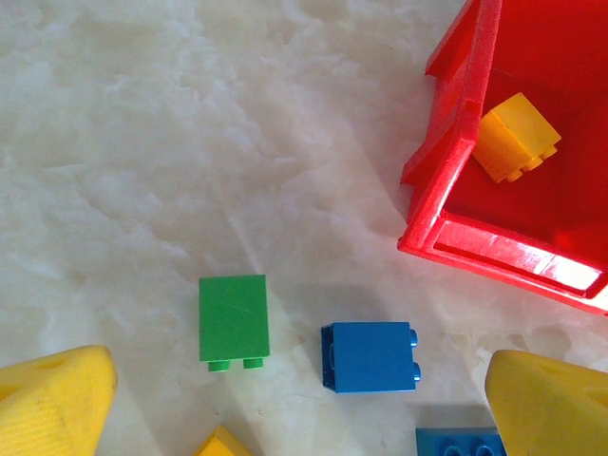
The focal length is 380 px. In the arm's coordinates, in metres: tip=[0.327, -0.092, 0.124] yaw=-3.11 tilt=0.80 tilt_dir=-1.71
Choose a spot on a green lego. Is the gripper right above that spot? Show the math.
Green lego: pixel (233, 323)
Going straight down, the gripper lands at: (268, 364)
Gap right in the image: about -0.017 m
Gap up in the image: about 0.018 m
Image right, in the arm's axes = (cos(yaw), sin(yaw)) = (cos(-3.11), sin(-3.11)) = (-1.000, -0.032)
Image up, in the arm's axes = (-sin(yaw), cos(yaw)) = (0.032, -1.000)
Move = gap right * image right + gap up * image up = -0.017 * (-1.000, -0.032) + 0.018 * (0.032, -1.000) = (0.018, -0.017) m
Target = tip + move = (0.327, -0.092) + (0.018, -0.017) = (0.345, -0.109) m
Length of the move = sqrt(0.018^2 + (-0.017)^2) = 0.025 m
Lined up (within 0.02 m)? 0.025 >= 0.02, so no
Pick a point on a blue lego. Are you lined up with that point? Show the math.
Blue lego: pixel (368, 356)
Going straight down, the gripper lands at: (268, 364)
Gap right in the image: about 0.045 m
Gap up in the image: about 0.004 m
Image right, in the arm's axes = (cos(yaw), sin(yaw)) = (cos(-3.11), sin(-3.11)) = (-1.000, -0.032)
Image up, in the arm's axes = (-sin(yaw), cos(yaw)) = (0.032, -1.000)
Move = gap right * image right + gap up * image up = 0.045 * (-1.000, -0.032) + 0.004 * (0.032, -1.000) = (-0.045, -0.005) m
Target = tip + move = (0.327, -0.092) + (-0.045, -0.005) = (0.282, -0.097) m
Length of the move = sqrt((-0.045)^2 + (-0.005)^2) = 0.045 m
Lined up (within 0.02 m)? 0.045 >= 0.02, so no
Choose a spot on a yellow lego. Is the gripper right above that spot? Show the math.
Yellow lego: pixel (518, 140)
Going straight down, the gripper lands at: (268, 364)
Gap right in the image: about 0.141 m
Gap up in the image: about 0.125 m
Image right, in the arm's axes = (cos(yaw), sin(yaw)) = (cos(-3.11), sin(-3.11)) = (-1.000, -0.032)
Image up, in the arm's axes = (-sin(yaw), cos(yaw)) = (0.032, -1.000)
Move = gap right * image right + gap up * image up = 0.141 * (-1.000, -0.032) + 0.125 * (0.032, -1.000) = (-0.137, -0.130) m
Target = tip + move = (0.327, -0.092) + (-0.137, -0.130) = (0.190, -0.222) m
Length of the move = sqrt((-0.137)^2 + (-0.130)^2) = 0.189 m
Lined up (within 0.02 m)? 0.189 >= 0.02, so no
